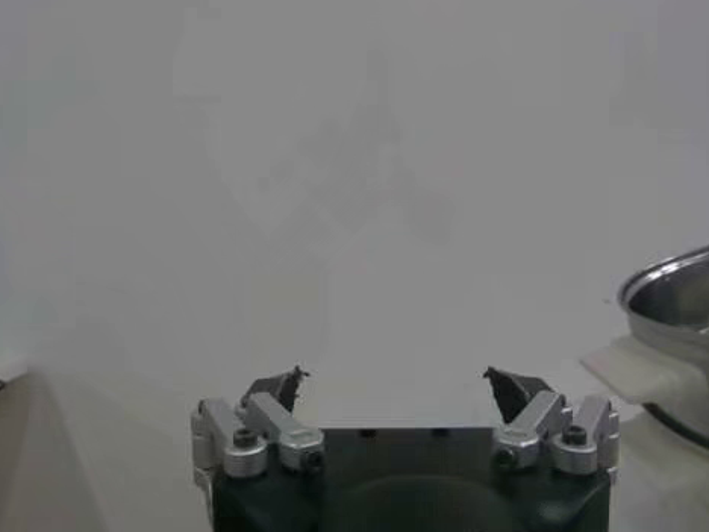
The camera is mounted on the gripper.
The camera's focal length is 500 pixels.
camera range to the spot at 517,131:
24 inches
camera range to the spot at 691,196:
25 inches
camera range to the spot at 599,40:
24 inches
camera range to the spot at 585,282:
26 inches
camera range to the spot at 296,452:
6 inches
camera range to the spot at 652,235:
25 inches
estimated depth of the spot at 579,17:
23 inches
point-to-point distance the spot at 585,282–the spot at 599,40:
12 inches
